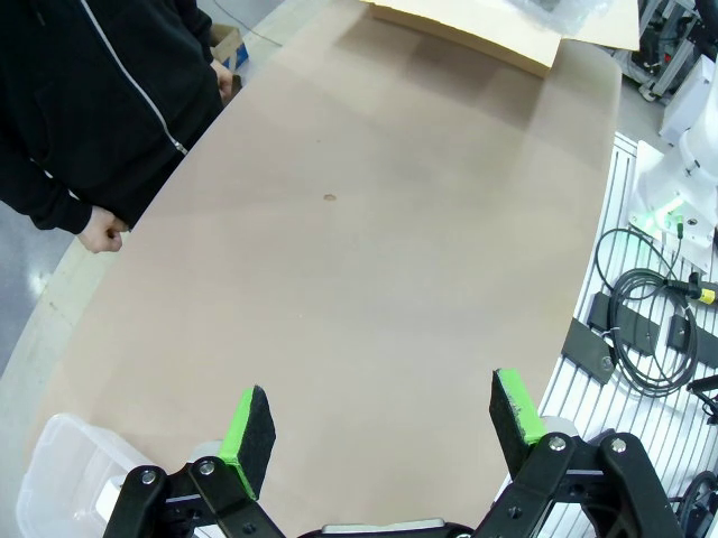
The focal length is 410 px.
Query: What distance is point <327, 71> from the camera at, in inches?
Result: 24.3 in
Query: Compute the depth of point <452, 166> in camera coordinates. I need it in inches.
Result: 21.5 in
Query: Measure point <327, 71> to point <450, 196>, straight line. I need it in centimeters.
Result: 30.4 cm
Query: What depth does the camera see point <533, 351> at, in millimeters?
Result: 460 mm
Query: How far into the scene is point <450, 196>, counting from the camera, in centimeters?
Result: 53.1 cm
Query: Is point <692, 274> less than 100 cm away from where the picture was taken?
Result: yes
